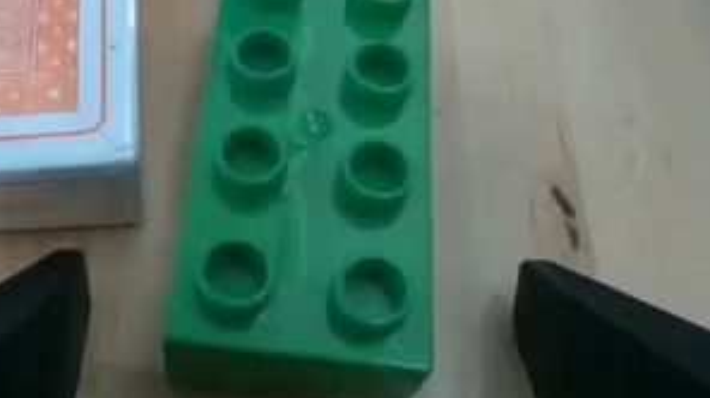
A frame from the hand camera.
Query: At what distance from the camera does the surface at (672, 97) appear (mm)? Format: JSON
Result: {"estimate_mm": 143}
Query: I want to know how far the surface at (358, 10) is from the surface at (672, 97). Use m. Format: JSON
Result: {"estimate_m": 0.061}
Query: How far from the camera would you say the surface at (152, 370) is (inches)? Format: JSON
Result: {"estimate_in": 4.2}
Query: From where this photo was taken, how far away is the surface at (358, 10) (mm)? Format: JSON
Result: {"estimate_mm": 114}
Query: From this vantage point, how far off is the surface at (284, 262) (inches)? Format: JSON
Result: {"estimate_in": 3.8}
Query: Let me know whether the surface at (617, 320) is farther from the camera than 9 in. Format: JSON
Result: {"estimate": false}
